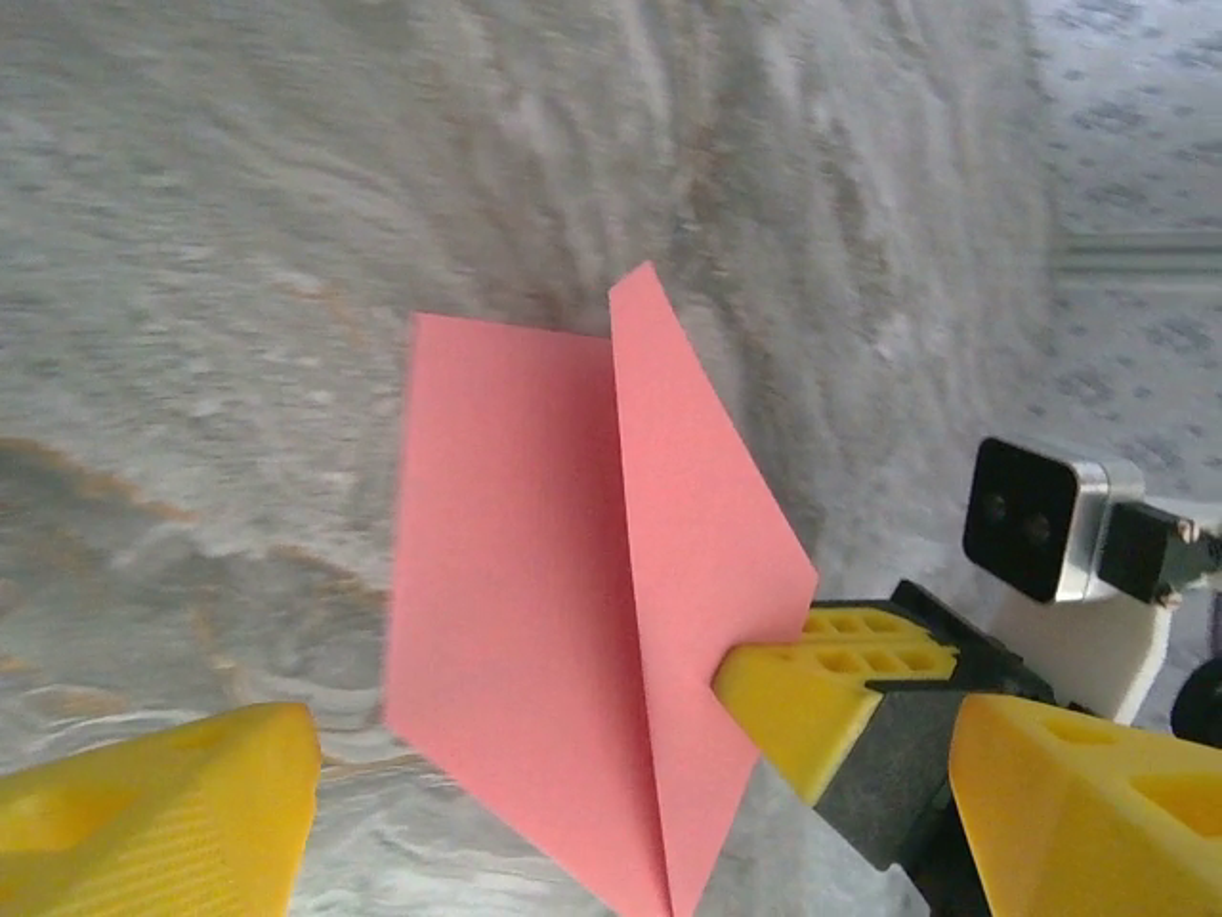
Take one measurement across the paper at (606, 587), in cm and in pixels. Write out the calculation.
Actual span ≈ 10.7 cm
Edge pixels: (395, 572), (808, 602)
Span in the image = √((808 - 395)² + (602 - 572)²) = 414 px
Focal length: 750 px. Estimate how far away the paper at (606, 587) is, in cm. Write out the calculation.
Depth = focal length × actual span / span in the image = 750 × 10.7 / 414 = 19.4 cm
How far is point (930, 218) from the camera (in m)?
0.405
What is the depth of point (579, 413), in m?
0.206
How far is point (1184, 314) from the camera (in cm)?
67.5
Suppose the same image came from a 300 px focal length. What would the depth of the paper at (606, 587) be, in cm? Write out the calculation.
Depth = focal length × actual span / span in the image = 300 × 10.7 / 414 = 7.8 cm
